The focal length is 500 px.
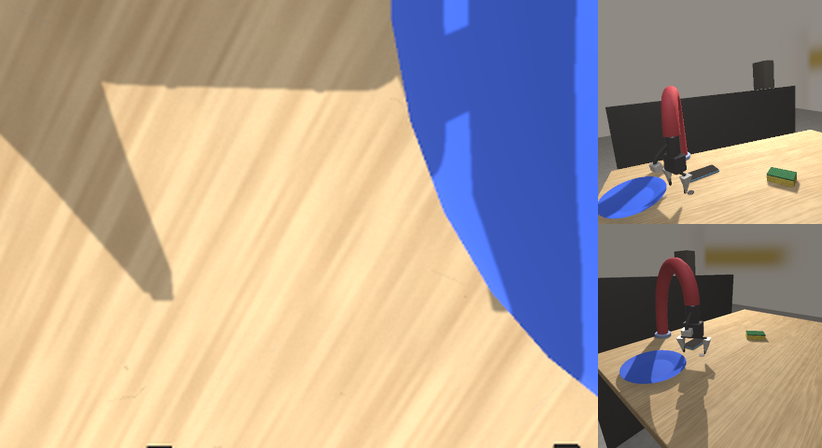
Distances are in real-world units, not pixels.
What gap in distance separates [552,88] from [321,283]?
2.94 inches

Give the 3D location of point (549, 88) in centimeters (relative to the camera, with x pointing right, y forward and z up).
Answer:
(5.8, 11.1, 3.1)

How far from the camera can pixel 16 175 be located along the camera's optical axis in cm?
14.4

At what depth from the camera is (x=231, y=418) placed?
14.4 centimetres

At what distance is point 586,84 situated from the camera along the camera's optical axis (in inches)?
4.43

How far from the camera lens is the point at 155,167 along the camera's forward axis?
0.138m

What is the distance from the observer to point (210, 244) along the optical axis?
13.8 cm

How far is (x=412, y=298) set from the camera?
0.432 feet

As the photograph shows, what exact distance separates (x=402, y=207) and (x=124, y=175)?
0.241 feet

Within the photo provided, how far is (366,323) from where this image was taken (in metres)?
0.134

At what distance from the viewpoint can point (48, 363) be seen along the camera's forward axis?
0.492ft

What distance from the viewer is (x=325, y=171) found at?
0.131m

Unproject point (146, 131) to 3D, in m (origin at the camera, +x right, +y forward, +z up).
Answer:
(-0.038, 0.137, 0.024)

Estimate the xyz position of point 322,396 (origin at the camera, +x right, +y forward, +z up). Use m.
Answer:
(0.007, 0.139, -0.049)
